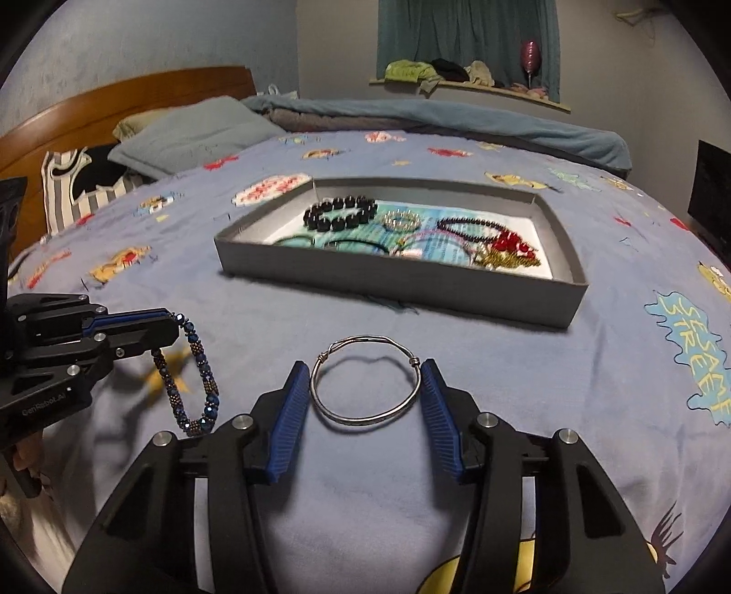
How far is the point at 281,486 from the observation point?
95 mm

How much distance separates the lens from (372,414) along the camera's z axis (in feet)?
0.389

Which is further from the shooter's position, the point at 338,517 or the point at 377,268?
the point at 377,268

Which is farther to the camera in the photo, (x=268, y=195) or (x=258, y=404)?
(x=268, y=195)

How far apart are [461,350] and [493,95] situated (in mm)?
2358

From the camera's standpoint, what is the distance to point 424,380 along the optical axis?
4.45 inches

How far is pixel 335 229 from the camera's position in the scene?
0.938 ft

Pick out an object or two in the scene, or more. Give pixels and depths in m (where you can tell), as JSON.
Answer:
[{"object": "thin silver wire bangle", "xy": [365, 384]}, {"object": "cartoon-print bed sheet", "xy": [365, 494], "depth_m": 0.091}, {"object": "blue-and-bronze beaded bracelet", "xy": [192, 374]}]

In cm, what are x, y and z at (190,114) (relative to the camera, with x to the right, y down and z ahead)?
(-69.3, -74.7, 79.3)

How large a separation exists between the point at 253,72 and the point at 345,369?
7.305ft

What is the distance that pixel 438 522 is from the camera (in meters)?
0.079

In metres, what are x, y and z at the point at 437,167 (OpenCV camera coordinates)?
(0.154, -0.269, 0.515)

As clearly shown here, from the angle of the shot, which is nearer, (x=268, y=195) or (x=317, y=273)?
(x=317, y=273)

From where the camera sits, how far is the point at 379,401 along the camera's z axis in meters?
0.124

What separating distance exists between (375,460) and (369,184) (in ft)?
1.042

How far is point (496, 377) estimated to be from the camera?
0.129 m

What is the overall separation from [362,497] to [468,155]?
0.772 m

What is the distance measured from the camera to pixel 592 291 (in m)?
0.174
